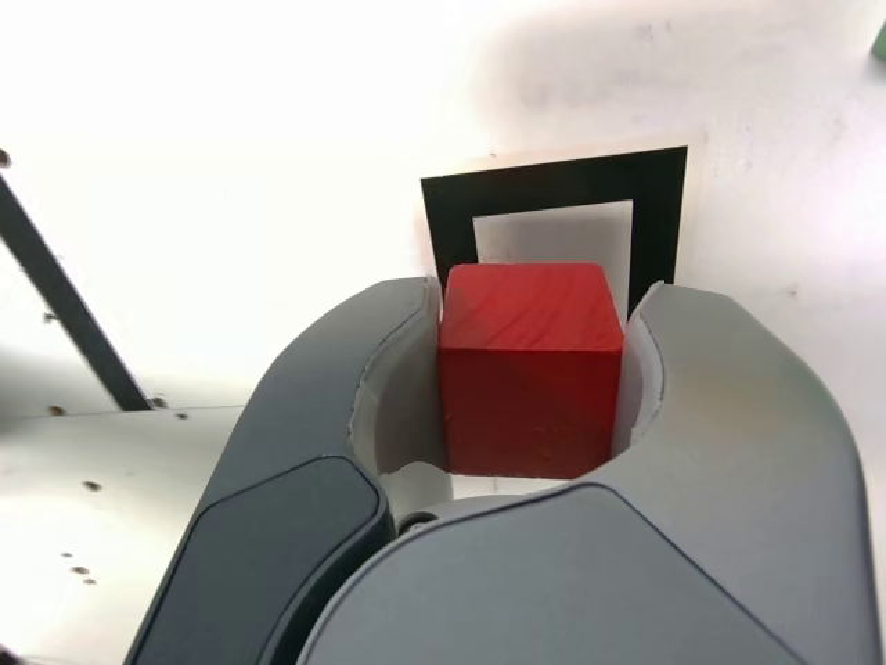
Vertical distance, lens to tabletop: 20.0 cm.
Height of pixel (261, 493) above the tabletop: 15.7 cm.
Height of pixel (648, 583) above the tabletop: 17.0 cm.
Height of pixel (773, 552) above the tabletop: 16.6 cm.
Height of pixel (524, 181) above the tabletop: 0.0 cm.
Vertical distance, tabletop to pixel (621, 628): 17.5 cm.
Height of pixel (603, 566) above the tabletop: 16.9 cm.
